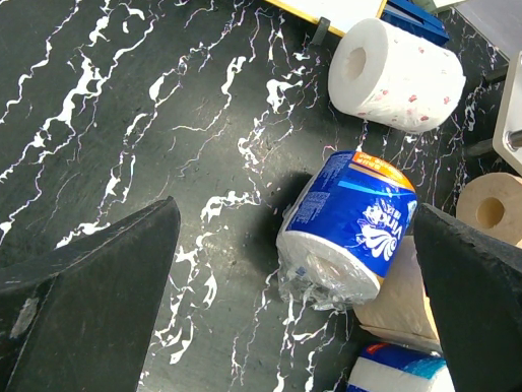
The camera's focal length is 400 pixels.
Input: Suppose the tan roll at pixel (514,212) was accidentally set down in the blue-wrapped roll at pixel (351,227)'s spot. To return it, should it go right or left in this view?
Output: right
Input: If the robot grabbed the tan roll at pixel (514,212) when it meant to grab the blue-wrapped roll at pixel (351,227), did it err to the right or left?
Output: right
